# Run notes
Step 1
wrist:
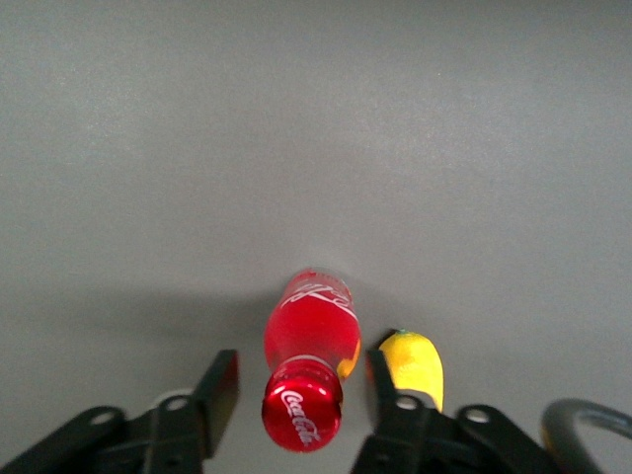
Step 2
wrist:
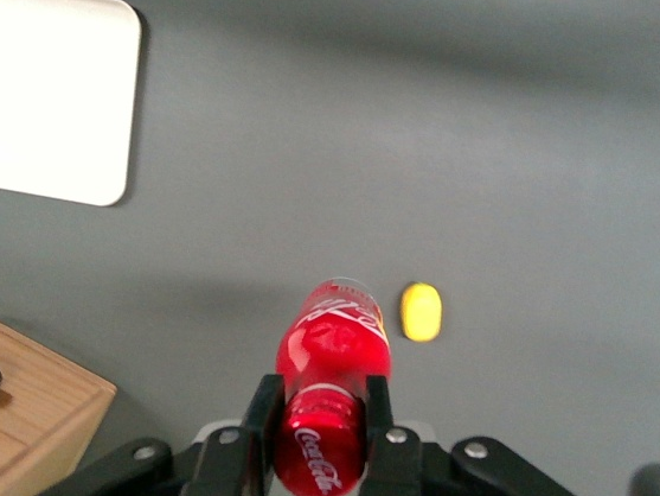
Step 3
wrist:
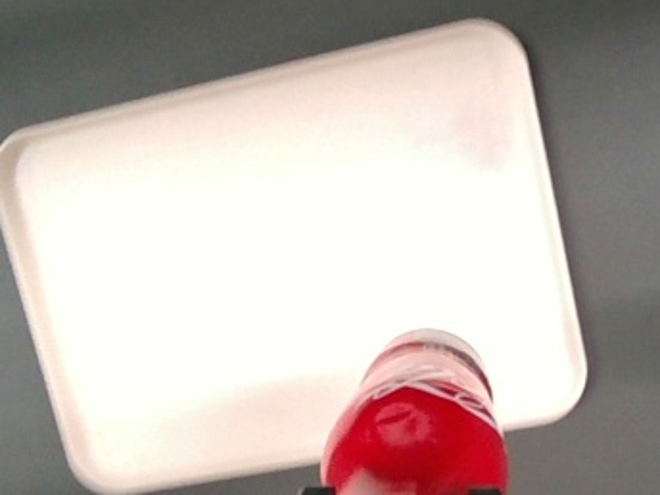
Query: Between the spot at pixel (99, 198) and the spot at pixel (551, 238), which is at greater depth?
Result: Looks like the spot at pixel (99, 198).
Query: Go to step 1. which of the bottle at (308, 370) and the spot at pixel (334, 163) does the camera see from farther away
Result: the spot at pixel (334, 163)
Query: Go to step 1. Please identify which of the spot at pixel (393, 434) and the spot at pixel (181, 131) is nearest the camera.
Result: Looks like the spot at pixel (393, 434).
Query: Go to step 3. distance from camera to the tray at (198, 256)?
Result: About 20.9 inches from the camera.
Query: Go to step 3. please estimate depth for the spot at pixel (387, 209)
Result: It's 19.5 inches away.
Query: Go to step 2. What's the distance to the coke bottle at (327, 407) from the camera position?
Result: 5.0 inches or so.
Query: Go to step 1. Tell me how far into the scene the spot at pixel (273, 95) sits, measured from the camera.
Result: The camera is 11.8 inches from the spot at pixel (273, 95).
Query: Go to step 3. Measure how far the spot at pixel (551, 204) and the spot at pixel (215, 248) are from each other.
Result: Close to 9.1 inches.
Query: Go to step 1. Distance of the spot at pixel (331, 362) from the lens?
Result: Roughly 5.8 inches.
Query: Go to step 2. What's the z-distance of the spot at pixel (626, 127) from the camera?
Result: 23.2 inches.
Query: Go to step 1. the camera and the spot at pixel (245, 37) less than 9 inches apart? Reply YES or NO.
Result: NO
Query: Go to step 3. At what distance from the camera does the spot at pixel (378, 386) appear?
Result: 8.2 inches, roughly.
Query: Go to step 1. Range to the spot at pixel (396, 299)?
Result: 12.1 inches, roughly.
